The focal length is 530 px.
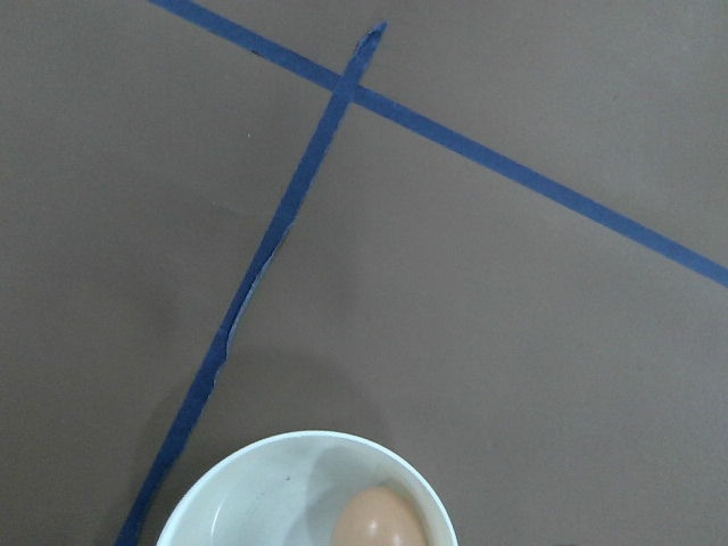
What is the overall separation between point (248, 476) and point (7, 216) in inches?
6.38

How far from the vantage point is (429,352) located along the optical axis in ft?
0.875

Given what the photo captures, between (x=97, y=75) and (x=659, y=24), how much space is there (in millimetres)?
305

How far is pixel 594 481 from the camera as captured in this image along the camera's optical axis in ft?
0.901

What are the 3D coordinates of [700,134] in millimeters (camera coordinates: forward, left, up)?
(300, -191, 81)

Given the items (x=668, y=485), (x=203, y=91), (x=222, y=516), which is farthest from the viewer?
(x=668, y=485)

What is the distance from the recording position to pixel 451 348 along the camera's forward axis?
269 millimetres

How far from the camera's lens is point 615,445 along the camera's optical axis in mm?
278

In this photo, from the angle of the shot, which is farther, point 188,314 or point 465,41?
point 465,41

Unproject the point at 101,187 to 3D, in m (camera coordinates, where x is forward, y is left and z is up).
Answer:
(0.249, 0.124, 0.042)

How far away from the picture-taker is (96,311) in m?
0.244

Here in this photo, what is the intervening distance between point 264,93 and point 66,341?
0.150 metres

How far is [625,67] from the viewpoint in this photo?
29.7 centimetres

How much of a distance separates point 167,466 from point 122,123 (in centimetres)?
16.3

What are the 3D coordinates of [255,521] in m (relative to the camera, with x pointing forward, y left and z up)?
(0.243, 0.050, -0.113)

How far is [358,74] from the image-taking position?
27.3 cm

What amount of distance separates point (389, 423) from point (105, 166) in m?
0.184

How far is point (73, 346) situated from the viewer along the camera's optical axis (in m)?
0.241

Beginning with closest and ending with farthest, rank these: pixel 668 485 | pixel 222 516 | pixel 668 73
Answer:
1. pixel 222 516
2. pixel 668 485
3. pixel 668 73

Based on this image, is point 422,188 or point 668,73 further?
point 668,73

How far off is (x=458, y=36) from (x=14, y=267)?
24.8 cm

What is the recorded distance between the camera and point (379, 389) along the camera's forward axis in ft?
0.857
